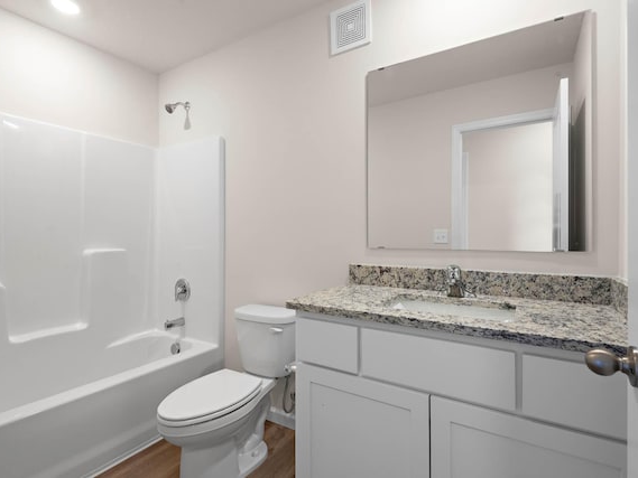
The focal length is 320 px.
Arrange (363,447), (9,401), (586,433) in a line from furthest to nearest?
(9,401)
(363,447)
(586,433)

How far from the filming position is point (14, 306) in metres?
1.88

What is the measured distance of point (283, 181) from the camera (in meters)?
1.99

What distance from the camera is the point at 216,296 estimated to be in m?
2.24

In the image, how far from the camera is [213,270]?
7.39 feet

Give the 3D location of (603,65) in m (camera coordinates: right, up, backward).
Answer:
(1.07, 0.65, -1.19)

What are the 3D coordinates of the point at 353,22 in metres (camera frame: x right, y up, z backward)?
(0.18, 1.14, -1.70)

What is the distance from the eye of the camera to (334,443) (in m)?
1.20

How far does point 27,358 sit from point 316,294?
1.78m

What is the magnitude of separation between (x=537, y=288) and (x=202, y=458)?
1630 mm

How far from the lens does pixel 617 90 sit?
115 cm

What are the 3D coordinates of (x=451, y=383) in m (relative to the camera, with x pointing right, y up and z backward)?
(0.40, -0.44, -0.97)

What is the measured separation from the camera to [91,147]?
2.19 meters

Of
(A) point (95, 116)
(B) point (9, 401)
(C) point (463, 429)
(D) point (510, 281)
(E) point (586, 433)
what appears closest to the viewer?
(E) point (586, 433)

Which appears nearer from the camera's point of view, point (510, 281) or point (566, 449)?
point (566, 449)

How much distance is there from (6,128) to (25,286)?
2.93 ft

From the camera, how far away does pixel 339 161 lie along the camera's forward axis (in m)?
1.78

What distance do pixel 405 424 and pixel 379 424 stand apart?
0.30 feet

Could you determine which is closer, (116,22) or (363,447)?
(363,447)

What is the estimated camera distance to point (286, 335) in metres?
1.79

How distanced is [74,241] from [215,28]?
63.7 inches

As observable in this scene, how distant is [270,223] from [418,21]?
1323mm

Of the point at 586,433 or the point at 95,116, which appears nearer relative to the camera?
the point at 586,433
